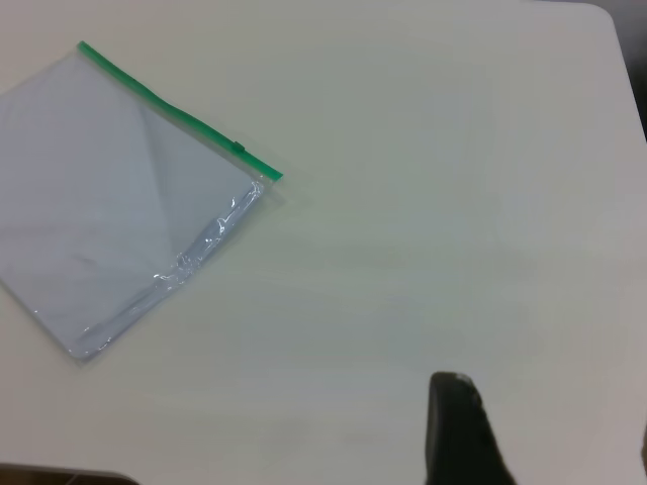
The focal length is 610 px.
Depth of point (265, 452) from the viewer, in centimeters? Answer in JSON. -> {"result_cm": 46.5}
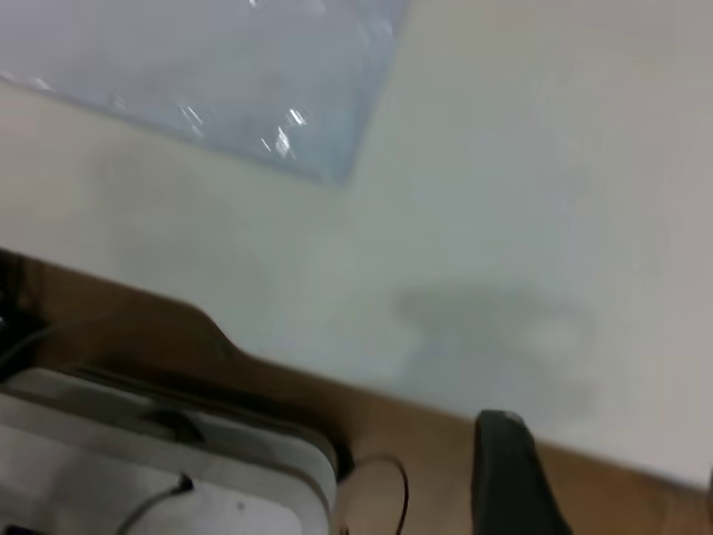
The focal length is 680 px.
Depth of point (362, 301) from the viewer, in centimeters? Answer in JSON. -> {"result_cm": 51.2}
